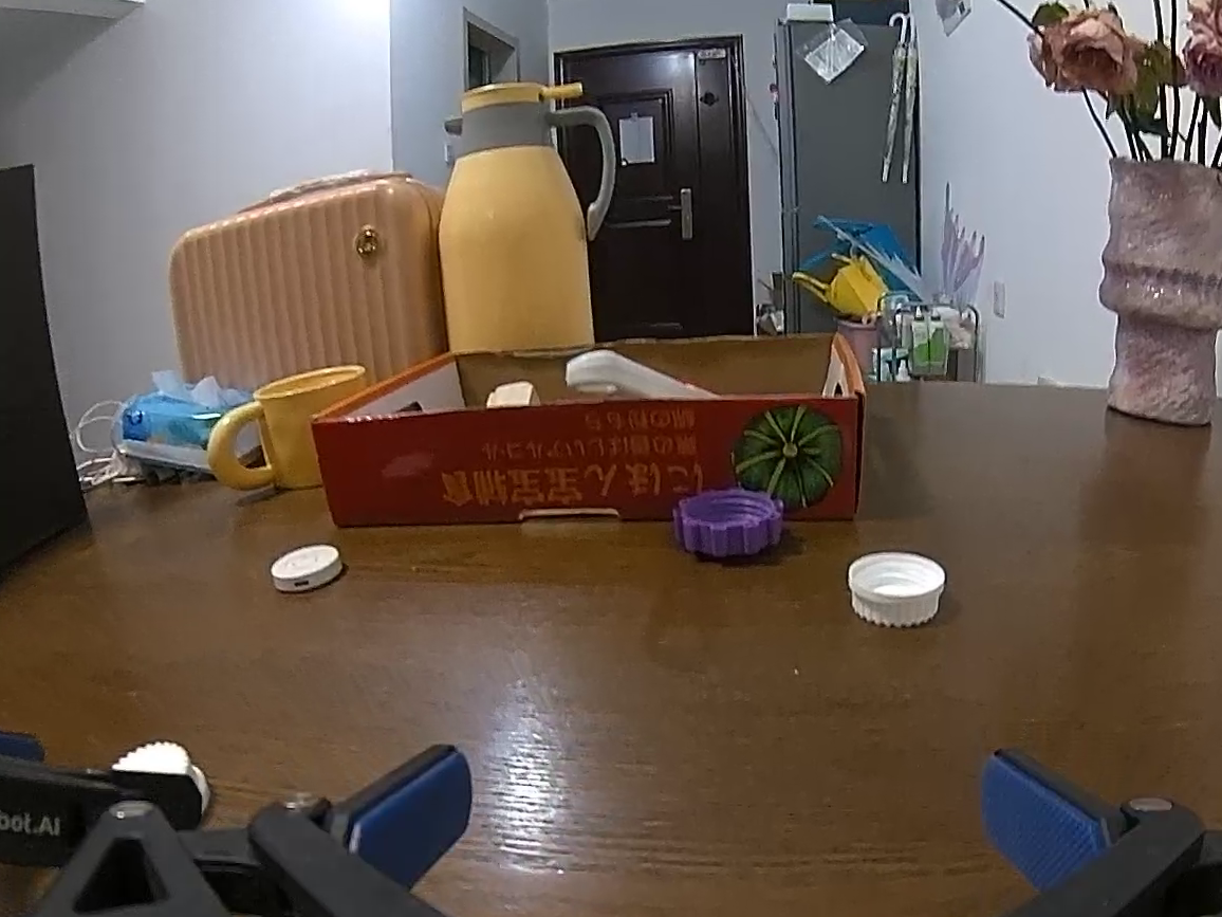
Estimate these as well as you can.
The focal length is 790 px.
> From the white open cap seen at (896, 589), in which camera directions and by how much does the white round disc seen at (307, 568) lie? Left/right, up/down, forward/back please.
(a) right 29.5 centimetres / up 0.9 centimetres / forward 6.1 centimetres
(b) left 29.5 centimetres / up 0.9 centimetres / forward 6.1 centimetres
b
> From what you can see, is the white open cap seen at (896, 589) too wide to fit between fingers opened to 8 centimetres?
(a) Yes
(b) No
b
